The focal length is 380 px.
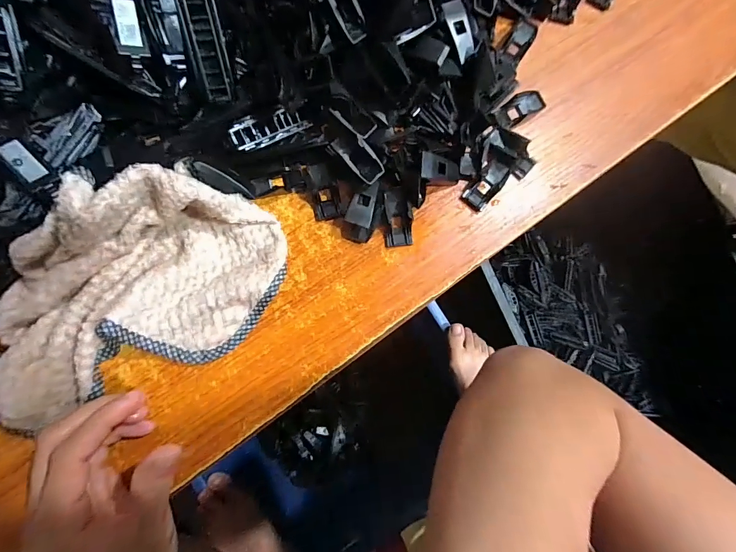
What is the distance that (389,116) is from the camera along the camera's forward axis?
258 mm

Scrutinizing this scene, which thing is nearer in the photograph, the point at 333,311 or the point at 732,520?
the point at 732,520

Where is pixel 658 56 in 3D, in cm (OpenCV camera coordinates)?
(23.9, -18.1, 31.2)

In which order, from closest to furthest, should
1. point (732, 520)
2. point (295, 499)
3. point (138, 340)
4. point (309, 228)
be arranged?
point (732, 520), point (138, 340), point (309, 228), point (295, 499)

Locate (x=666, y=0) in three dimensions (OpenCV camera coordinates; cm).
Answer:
(24.8, -22.9, 31.5)

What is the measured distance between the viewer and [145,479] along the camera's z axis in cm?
18.2

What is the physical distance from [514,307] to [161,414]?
2.093 feet

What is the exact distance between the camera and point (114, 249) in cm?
23.2

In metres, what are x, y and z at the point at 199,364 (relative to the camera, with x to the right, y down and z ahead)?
(-0.110, 0.058, 0.248)

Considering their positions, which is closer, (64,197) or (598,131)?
(64,197)

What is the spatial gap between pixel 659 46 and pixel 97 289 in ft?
1.495

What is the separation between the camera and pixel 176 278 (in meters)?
0.239

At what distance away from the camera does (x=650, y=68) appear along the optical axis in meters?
0.311

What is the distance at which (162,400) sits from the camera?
0.246 m

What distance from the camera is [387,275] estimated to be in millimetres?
270

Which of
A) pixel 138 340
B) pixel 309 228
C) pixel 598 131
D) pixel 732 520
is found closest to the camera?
pixel 732 520

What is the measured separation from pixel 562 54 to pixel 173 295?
34.0 cm

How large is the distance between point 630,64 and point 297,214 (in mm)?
296

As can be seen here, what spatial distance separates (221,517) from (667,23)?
69.4cm

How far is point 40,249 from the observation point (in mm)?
215

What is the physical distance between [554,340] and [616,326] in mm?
195

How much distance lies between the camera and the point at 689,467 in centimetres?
17.5
